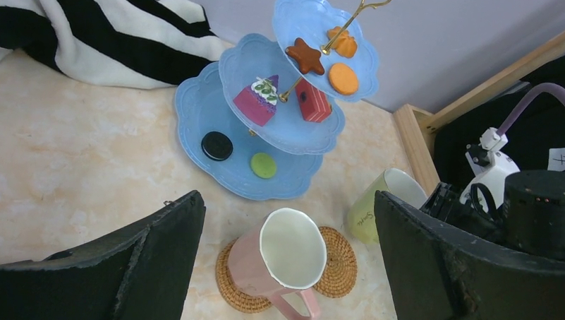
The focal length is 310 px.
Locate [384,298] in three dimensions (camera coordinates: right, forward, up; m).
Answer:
(0.168, 0.499, -0.229)

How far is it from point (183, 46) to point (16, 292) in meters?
0.486

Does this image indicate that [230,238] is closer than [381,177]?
Yes

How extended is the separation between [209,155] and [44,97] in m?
0.208

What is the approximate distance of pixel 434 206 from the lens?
0.343 meters

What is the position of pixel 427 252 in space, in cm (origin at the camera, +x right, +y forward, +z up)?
(4.4, 9.1, -2.8)

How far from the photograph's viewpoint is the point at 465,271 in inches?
2.81

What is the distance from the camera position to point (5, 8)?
12.13 inches

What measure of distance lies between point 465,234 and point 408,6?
0.626 meters

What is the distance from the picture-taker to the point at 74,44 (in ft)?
1.240

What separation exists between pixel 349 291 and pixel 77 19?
0.526 m

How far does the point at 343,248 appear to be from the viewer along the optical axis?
1.638 ft

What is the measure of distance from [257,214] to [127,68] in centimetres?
27.4

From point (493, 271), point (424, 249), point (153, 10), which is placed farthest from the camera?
point (153, 10)

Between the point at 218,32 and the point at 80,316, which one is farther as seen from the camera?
the point at 218,32

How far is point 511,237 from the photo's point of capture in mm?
251

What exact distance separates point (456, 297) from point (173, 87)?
47.9 cm

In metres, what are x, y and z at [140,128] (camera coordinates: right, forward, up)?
(-0.195, 0.418, 0.043)

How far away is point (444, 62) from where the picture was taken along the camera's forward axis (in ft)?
2.340

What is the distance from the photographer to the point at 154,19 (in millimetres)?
439

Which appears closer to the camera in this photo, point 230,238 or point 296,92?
point 230,238

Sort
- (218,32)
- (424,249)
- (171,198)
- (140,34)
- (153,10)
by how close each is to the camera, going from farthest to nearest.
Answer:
1. (218,32)
2. (153,10)
3. (140,34)
4. (171,198)
5. (424,249)

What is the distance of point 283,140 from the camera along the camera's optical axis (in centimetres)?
39.6
